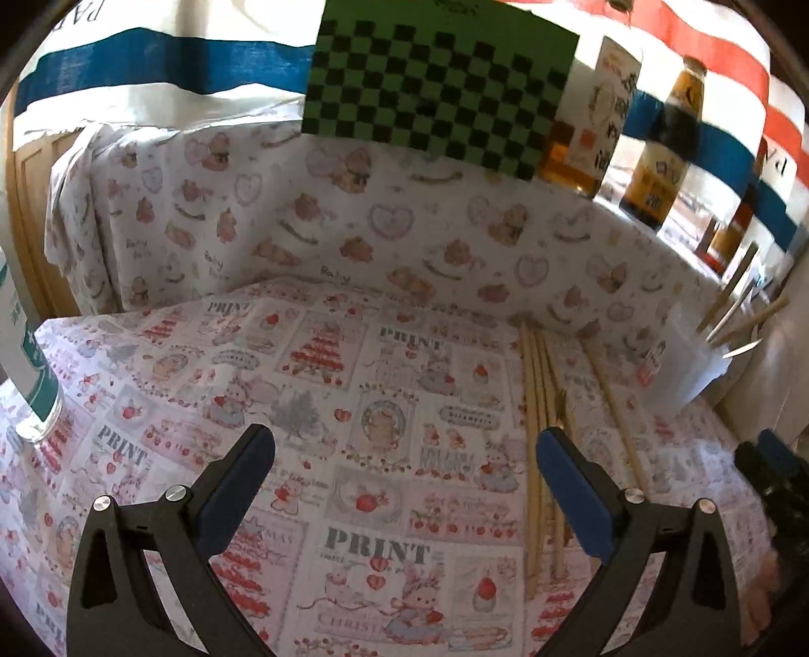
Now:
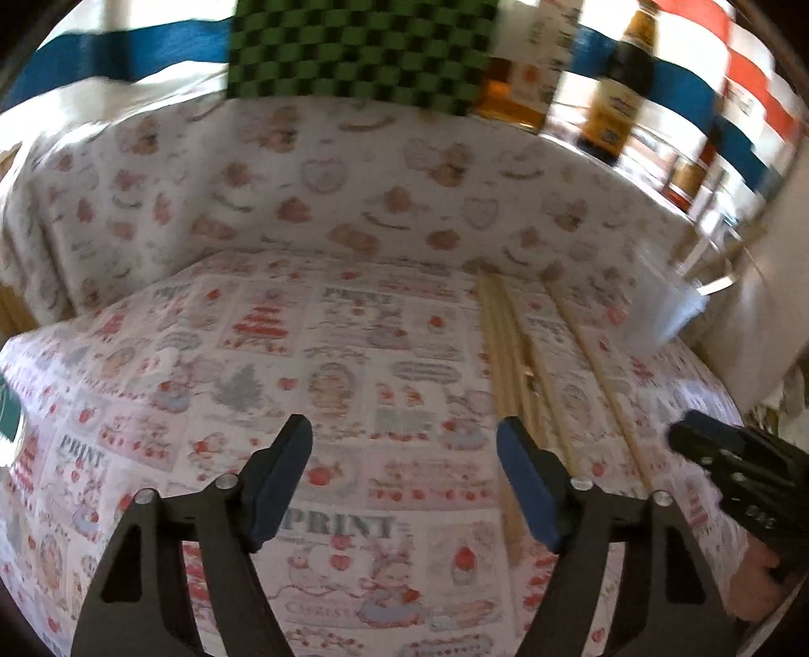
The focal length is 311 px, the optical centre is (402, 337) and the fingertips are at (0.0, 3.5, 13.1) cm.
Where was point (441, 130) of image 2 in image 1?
[504, 191]
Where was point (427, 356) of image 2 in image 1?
[471, 403]
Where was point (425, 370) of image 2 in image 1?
[468, 416]
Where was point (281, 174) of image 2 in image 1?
[349, 213]
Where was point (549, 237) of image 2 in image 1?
[590, 297]
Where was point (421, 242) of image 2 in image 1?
[473, 294]
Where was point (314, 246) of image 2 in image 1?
[371, 285]
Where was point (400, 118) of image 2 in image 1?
[468, 176]
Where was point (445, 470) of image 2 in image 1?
[479, 508]
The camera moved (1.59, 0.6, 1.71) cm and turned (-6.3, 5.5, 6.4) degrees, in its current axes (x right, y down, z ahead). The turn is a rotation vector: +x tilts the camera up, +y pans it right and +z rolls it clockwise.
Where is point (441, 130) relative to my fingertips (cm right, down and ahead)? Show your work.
Match in image 1: (504, 191)
Lens distortion: too large to triangulate
Estimated depth ≈ 19.0 cm
Right of the camera ≈ 2.9 cm
Down from the camera ≈ -15.2 cm
From the fingertips = (right, down, depth) − fingertips = (2.9, -15.2, 19.0) − (0.0, 3.5, 13.1) = (2.9, -18.7, 5.9) cm
Between the fingers? no
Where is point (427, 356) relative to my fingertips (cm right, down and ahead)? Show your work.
Match in image 1: (471, 403)
Lens distortion: too large to triangulate
Estimated depth ≈ 20.8 cm
Right of the camera = (x − centre x) × depth / focal length = (427 − 402) × 20.8 / 311 = 1.7 cm
Down from the camera = (y − centre y) × depth / focal length = (356 − 337) × 20.8 / 311 = 1.3 cm
From the fingertips = (right, down, depth) − fingertips = (1.7, 1.3, 20.8) − (0.0, 3.5, 13.1) = (1.7, -2.2, 7.7) cm
Between the fingers? no
